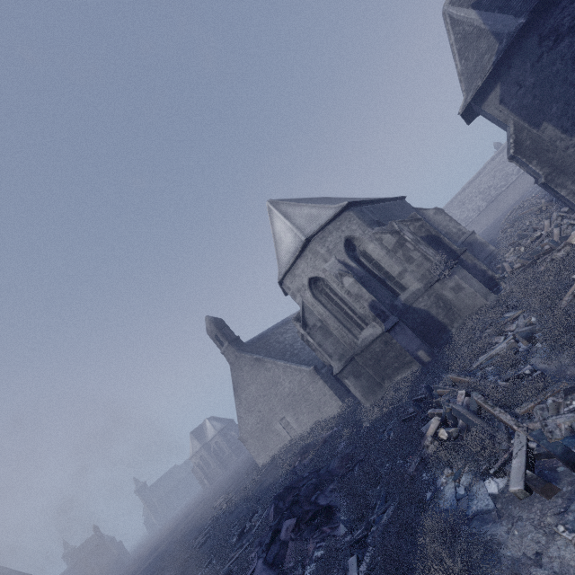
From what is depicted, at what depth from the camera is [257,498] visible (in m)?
16.3

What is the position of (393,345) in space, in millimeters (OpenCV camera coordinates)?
(4590, 2520, 12500)

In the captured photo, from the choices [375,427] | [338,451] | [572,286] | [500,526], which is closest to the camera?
[500,526]

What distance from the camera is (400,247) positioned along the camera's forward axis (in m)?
12.9

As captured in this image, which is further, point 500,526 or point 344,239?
point 344,239

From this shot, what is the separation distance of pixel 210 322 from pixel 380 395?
56.4 ft

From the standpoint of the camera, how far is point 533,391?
5.00 m

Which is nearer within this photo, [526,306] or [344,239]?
[526,306]

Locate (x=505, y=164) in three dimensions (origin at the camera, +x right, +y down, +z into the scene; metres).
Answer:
(40.97, -23.06, 54.06)

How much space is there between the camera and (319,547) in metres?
6.75

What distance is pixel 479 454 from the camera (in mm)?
4895

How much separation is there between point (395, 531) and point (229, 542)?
1183 cm

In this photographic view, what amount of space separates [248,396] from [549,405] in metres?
23.3

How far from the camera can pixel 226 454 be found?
66500mm

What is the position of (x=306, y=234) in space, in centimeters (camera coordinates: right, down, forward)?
(92, -251, 1374)

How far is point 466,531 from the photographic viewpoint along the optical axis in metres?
3.92

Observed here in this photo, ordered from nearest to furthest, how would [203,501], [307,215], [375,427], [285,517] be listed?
[285,517] → [375,427] → [307,215] → [203,501]

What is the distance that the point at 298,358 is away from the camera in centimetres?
2220

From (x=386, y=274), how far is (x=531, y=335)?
22.2ft

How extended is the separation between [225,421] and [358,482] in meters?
74.7

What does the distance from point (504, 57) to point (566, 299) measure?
462 inches

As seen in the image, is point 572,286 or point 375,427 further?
point 375,427

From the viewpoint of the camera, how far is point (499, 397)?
219 inches
